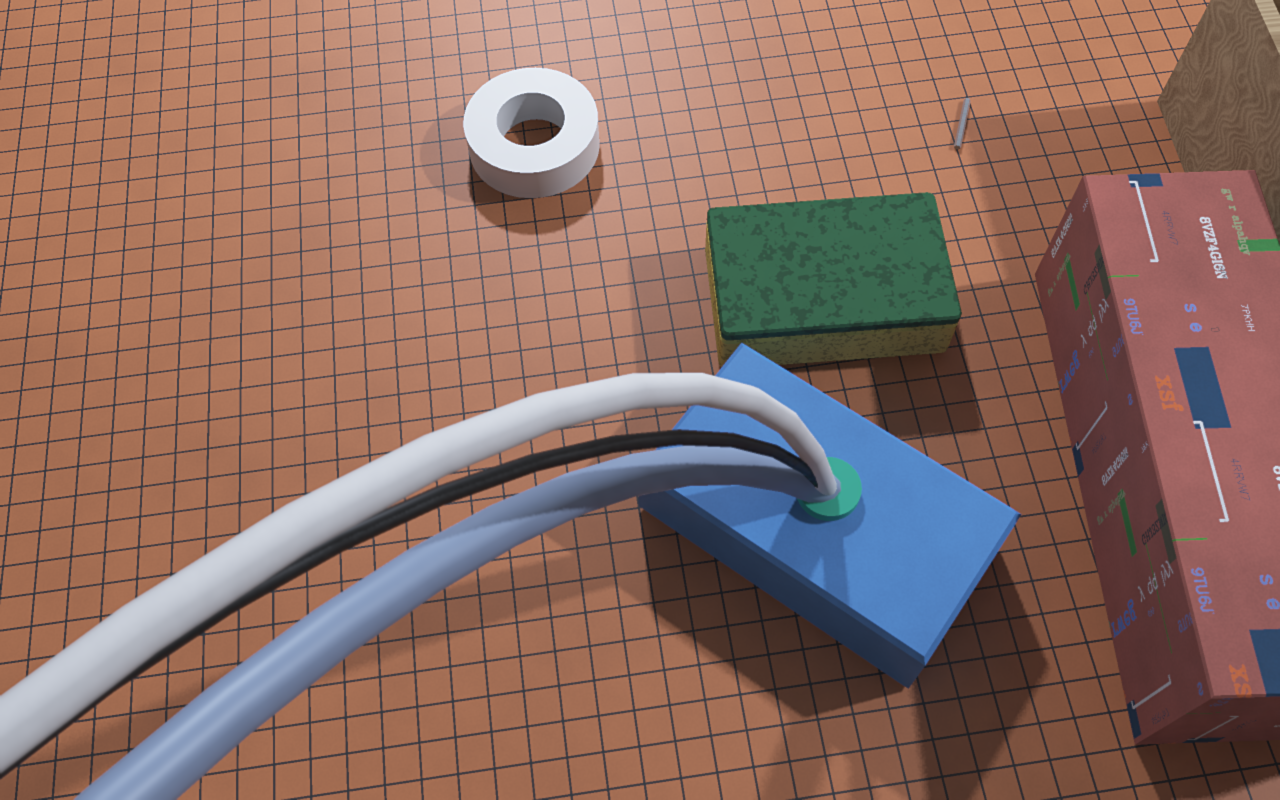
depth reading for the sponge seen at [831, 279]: 50.5 cm
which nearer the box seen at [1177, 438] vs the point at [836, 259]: the box seen at [1177, 438]
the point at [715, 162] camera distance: 57.3 cm
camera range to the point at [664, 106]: 58.9 cm
